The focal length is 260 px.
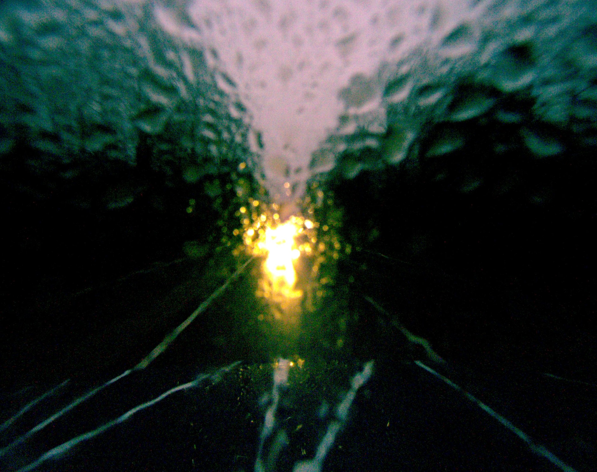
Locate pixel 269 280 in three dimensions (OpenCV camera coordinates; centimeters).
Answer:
(-90, 135, 796)

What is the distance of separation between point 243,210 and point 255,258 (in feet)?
147

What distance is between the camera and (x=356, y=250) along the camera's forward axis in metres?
16.3

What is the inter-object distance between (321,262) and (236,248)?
11.6m

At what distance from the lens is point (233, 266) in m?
11.4

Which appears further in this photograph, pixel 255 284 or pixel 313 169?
pixel 313 169

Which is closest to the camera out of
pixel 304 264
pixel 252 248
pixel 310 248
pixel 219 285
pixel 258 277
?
pixel 219 285

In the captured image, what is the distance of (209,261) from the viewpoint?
13463mm

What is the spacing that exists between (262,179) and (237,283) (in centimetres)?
3319

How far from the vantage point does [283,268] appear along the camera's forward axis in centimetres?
955

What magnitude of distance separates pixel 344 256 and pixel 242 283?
677cm

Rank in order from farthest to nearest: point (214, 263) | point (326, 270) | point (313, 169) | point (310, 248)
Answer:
point (313, 169)
point (310, 248)
point (214, 263)
point (326, 270)

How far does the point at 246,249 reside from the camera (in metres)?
20.3

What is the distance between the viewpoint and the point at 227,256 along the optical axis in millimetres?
15480

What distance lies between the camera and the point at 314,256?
13.1 meters

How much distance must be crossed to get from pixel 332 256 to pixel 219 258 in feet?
21.1

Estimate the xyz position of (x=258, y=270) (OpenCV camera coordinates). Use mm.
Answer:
(-1548, 1310, 9838)

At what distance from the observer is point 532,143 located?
14659mm

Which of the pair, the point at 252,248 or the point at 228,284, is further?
the point at 252,248

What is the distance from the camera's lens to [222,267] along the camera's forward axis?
11.4m

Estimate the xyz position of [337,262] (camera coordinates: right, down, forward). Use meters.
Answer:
(1.60, 1.13, 11.10)

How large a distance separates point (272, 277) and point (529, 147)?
15.8m

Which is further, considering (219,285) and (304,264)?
(304,264)
